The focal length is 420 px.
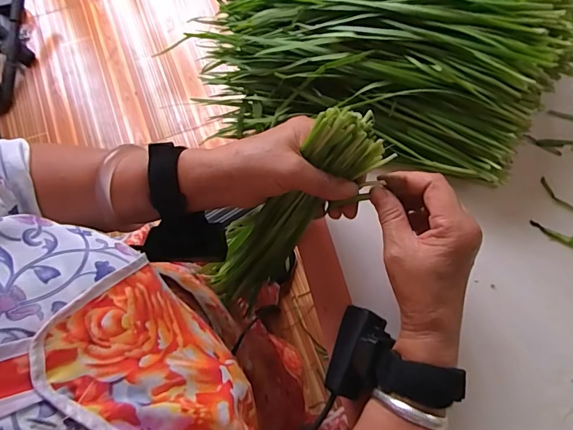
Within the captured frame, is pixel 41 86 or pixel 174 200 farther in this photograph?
pixel 41 86

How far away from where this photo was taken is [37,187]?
13.06 inches

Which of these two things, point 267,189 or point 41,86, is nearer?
point 267,189

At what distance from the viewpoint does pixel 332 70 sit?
1.294 ft

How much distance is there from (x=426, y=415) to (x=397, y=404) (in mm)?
20

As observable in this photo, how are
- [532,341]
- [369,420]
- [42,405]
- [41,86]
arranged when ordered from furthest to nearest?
1. [41,86]
2. [532,341]
3. [369,420]
4. [42,405]

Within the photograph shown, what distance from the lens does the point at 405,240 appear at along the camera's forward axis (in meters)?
0.307

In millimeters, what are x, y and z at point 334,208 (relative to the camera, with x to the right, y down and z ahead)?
(41, -7, 350)

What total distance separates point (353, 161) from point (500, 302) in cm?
19.5

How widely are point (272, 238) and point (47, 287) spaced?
18.9 centimetres

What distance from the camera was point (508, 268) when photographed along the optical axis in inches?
15.32

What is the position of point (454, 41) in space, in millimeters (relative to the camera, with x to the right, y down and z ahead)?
(152, -158, 365)

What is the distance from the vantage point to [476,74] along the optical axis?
1.188 feet

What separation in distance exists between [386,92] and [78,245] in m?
0.290

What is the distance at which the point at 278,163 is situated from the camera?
31.3 centimetres

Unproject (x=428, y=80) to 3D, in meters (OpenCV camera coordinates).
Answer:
(0.132, -0.125, 0.375)

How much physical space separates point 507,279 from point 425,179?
158 mm

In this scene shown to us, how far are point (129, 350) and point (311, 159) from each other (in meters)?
0.184

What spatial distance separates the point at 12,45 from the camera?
1.340 m

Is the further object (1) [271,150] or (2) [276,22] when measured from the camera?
(2) [276,22]

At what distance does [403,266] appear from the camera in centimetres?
30.0

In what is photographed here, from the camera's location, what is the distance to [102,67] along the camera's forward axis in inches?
53.58

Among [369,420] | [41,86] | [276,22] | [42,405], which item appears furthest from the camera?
[41,86]
